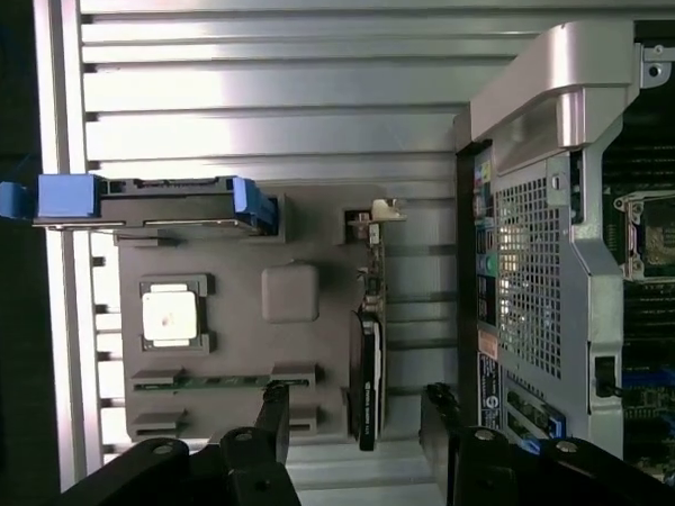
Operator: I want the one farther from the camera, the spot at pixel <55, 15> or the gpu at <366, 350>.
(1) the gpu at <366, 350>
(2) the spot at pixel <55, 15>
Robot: 2
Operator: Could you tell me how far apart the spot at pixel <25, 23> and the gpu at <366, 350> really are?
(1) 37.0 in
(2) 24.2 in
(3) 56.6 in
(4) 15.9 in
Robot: 3
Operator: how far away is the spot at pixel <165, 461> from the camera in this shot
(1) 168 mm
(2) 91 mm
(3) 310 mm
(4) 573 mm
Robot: 2
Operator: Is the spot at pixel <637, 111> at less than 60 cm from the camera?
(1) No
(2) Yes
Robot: 2
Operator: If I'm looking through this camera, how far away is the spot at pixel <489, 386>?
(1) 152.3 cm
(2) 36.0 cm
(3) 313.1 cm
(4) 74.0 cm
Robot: 2
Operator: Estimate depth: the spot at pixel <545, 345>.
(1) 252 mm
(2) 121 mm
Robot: 1
